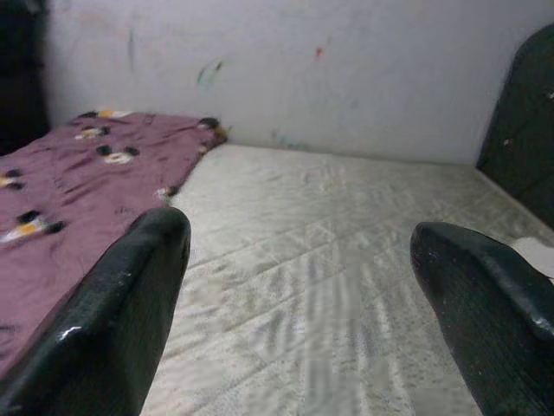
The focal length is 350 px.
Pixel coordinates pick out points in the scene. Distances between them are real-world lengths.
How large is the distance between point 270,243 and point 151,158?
0.590m

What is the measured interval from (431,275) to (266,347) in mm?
537

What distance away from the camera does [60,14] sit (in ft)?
4.347

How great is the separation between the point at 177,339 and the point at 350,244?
469mm

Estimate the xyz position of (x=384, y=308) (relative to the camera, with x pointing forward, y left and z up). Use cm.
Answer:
(68.8, -20.7, -19.6)

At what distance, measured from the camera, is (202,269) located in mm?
746

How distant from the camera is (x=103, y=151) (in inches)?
47.07

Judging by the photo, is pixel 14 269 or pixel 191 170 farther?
pixel 191 170

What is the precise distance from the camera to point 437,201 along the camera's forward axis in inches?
44.94

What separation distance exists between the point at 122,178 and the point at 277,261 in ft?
1.862

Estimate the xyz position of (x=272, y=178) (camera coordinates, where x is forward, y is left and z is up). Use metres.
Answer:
(1.190, 0.022, 0.098)

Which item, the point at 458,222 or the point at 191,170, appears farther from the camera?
the point at 191,170

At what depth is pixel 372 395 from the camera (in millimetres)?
519

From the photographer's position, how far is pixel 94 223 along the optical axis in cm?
82.7

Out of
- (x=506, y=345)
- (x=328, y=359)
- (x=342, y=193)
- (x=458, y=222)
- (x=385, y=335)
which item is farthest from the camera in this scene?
(x=342, y=193)

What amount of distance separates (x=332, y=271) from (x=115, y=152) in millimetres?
864

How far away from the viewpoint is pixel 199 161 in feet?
4.190

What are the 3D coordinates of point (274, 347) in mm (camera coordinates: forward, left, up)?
(582, 6, -231)

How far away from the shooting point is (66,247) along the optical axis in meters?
0.740

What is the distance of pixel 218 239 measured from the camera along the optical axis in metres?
0.846

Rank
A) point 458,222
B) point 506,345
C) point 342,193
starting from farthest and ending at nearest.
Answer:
1. point 342,193
2. point 458,222
3. point 506,345

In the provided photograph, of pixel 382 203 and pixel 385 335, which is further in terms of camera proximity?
pixel 382 203

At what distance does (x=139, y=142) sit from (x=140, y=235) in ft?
4.331
